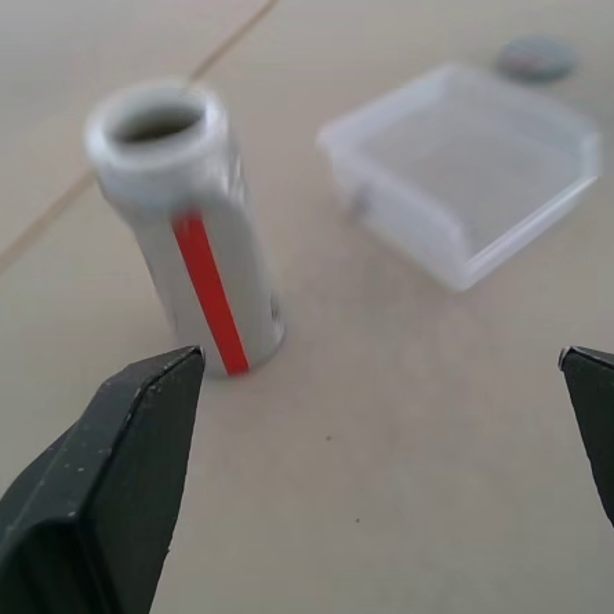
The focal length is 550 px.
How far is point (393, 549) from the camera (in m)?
0.174
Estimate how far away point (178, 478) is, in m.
0.087
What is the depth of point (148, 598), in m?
0.073
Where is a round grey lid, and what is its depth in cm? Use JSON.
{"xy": [537, 57], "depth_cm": 35.4}
